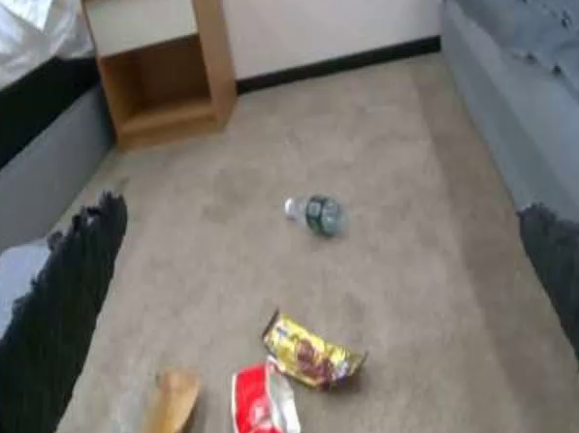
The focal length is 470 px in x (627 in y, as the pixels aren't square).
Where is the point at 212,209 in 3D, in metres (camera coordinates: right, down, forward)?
(-0.213, -0.013, 1.307)

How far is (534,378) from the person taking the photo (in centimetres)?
70.9

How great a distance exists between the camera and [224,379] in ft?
2.726

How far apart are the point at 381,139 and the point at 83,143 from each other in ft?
3.369

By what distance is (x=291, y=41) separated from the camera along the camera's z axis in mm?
1937

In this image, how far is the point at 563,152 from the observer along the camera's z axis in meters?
0.623

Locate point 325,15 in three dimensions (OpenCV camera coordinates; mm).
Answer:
(142, -604, 1887)

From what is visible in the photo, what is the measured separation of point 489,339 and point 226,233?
2.140 feet

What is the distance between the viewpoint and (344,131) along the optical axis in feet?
4.959

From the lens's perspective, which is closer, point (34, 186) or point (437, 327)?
point (437, 327)

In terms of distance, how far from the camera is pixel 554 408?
26.34 inches

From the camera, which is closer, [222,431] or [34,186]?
[222,431]

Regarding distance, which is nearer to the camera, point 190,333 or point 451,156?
point 190,333

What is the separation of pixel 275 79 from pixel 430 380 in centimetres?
142.5

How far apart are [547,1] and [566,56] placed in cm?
25.7

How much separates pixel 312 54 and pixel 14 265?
1934 mm

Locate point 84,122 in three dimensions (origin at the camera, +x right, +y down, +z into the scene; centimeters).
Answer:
(-73.5, -25.3, 167.7)

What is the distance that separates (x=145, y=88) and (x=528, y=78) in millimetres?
1625

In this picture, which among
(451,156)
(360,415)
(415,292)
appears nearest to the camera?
(360,415)

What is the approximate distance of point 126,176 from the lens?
5.298ft

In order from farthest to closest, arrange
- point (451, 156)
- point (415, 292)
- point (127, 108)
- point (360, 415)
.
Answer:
point (127, 108) > point (451, 156) > point (415, 292) > point (360, 415)

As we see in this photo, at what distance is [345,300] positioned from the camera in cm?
92.2

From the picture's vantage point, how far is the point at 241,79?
6.602 feet
